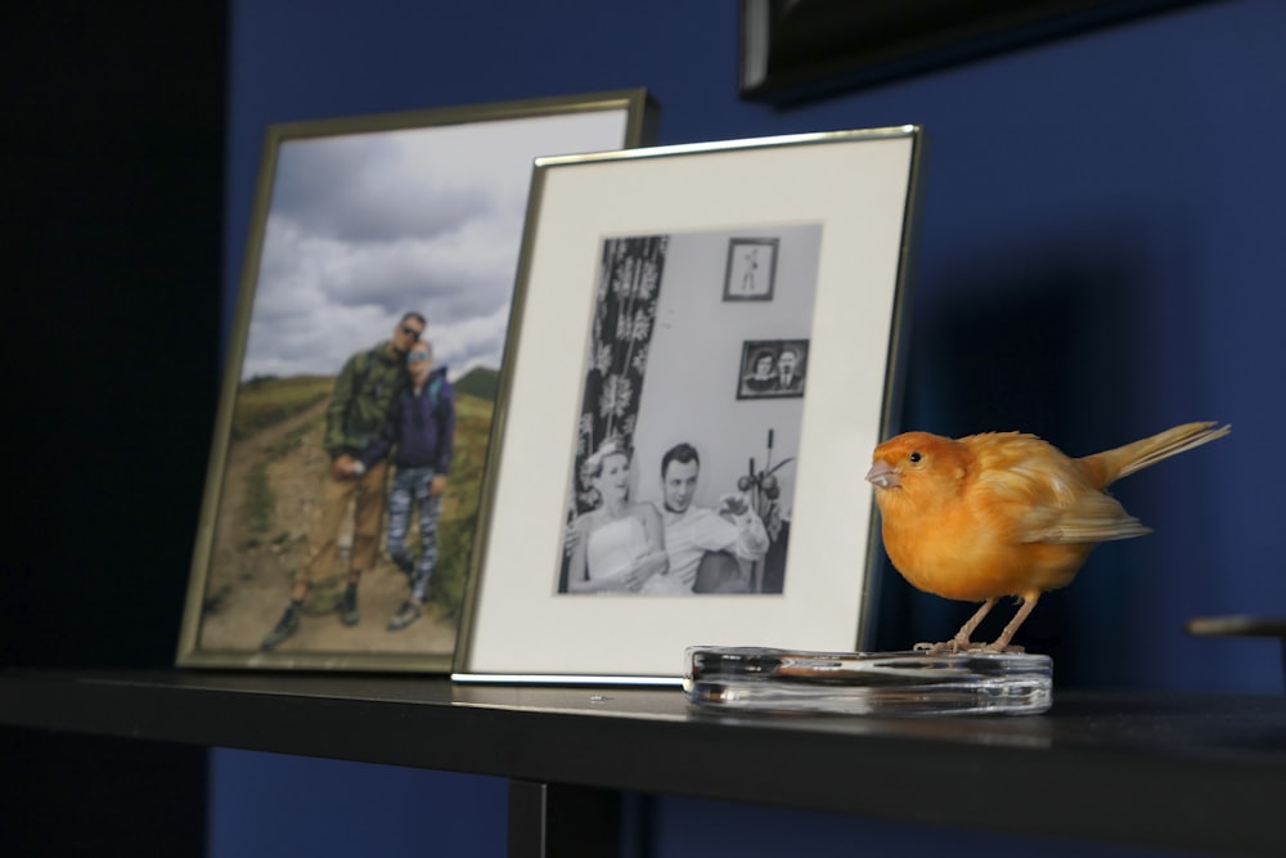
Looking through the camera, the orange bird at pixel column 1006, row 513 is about 69 cm away.
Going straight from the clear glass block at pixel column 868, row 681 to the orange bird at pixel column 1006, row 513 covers 9 cm.
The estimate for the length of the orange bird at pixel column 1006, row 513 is 12 cm.
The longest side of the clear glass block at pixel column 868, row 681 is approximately 11 cm.
